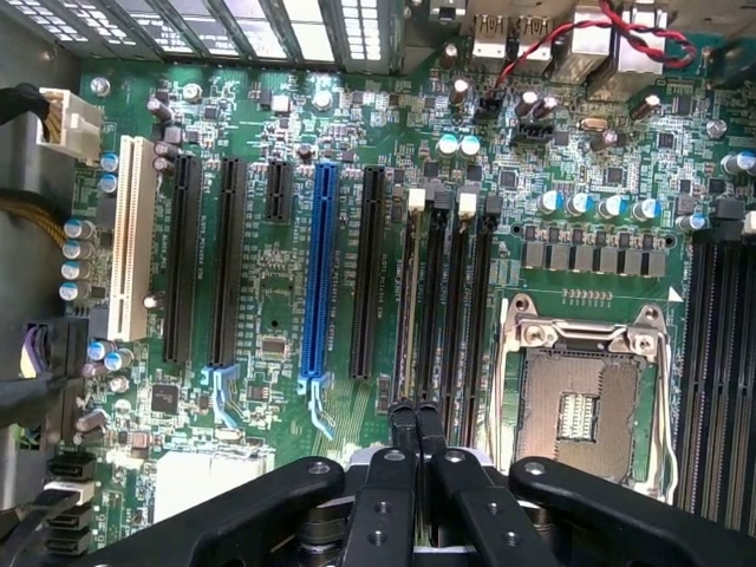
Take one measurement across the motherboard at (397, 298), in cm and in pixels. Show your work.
Real span ~ 27.2 cm
Opposite edges: (70, 304), (689, 294)
Span in the image = sqrt((689 - 70)**2 + (304 - 294)**2) = 619 px
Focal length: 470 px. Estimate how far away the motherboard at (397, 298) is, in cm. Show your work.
Depth = focal length * real span / span in the image = 470 * 27.2 / 619 = 20.7 cm
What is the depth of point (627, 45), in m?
0.169
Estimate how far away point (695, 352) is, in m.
0.194
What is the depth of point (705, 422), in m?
0.197
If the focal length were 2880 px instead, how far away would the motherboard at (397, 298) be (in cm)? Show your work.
Depth = focal length * real span / span in the image = 2880 * 27.2 / 619 = 126.6 cm
